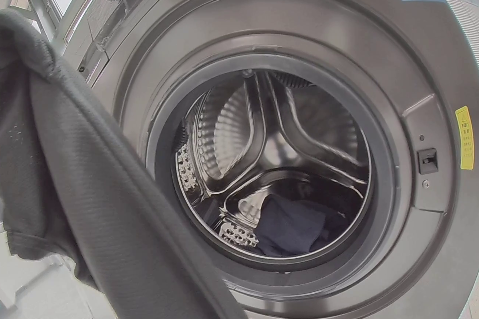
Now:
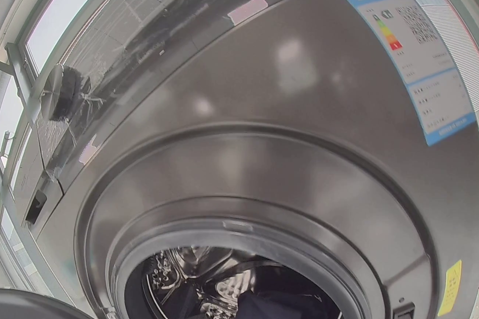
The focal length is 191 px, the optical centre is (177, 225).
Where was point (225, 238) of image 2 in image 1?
[253, 62]
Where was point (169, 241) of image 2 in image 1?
[206, 74]
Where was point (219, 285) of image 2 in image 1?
[241, 202]
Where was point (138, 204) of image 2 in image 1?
[179, 52]
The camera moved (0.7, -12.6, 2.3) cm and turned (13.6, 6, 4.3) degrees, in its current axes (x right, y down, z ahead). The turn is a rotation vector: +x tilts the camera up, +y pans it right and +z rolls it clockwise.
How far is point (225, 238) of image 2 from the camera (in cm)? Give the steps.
Match in image 1: (253, 62)
Lens distortion: too large to triangulate
Depth by eye ~ 14.3 cm
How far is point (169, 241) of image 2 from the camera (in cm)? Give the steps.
Match in image 1: (206, 74)
Lens distortion: too large to triangulate
Depth by eye ~ 17.0 cm
